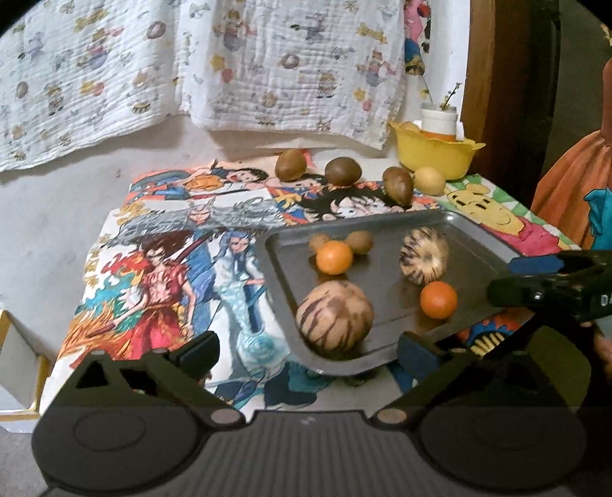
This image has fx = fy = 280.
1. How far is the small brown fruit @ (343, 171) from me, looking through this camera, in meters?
From the lens, the small brown fruit @ (343, 171) is about 0.459m away.
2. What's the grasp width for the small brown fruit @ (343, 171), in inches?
The width across the small brown fruit @ (343, 171) works out to 2.6in.
